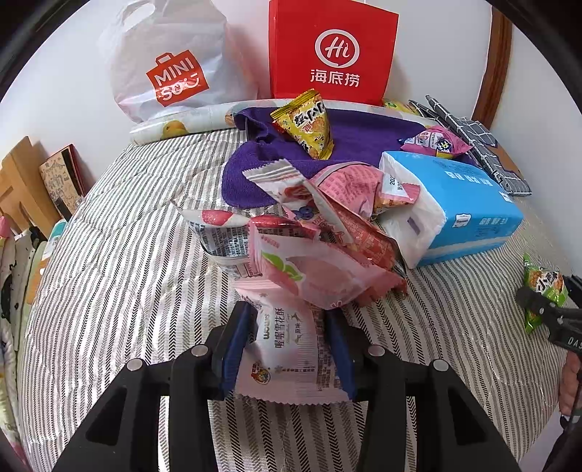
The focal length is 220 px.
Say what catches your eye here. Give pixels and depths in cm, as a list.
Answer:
- pale pink snack packet (287, 349): 9.3 cm
- striped bed (109, 276): 13.7 cm

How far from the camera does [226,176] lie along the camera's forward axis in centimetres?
17.5

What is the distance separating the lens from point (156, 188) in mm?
213

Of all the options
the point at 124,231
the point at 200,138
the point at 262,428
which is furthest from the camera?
the point at 200,138

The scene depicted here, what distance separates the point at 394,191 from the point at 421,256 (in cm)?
4.9

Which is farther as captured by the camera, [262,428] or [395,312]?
[395,312]

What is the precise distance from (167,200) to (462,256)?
0.949ft

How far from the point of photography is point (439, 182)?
12.6 cm

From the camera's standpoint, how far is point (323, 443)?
0.08 metres

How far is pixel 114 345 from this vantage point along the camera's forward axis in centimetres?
10.1

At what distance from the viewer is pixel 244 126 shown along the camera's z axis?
30.6cm

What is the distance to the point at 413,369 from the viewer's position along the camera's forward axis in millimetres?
65

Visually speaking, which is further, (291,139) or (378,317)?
(291,139)

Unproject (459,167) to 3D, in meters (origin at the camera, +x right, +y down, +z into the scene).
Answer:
(0.159, -0.079, 0.151)

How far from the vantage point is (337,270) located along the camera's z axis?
9.3cm

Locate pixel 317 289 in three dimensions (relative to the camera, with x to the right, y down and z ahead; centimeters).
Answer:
(1.3, 1.6, 9.4)

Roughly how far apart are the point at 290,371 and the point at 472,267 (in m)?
0.18

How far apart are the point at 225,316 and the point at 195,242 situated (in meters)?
0.07
